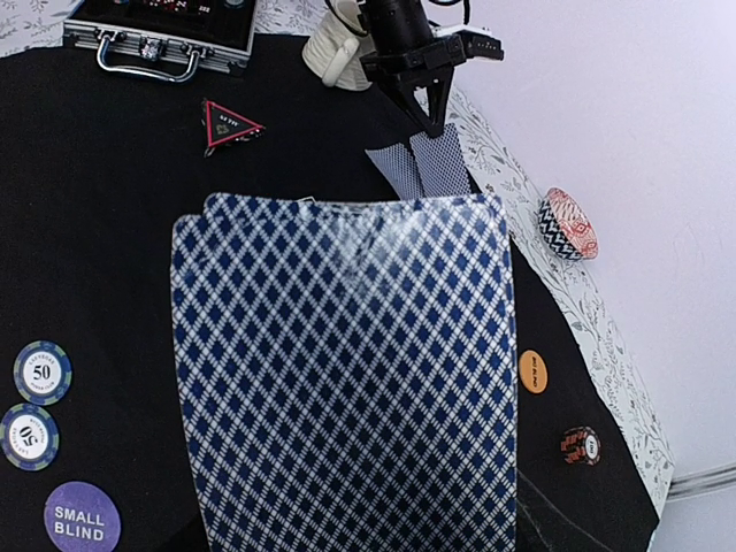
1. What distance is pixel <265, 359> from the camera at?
0.061 meters from the camera.
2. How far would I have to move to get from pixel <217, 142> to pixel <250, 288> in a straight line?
Approximately 0.288 meters.
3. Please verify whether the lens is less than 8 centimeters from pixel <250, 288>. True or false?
true
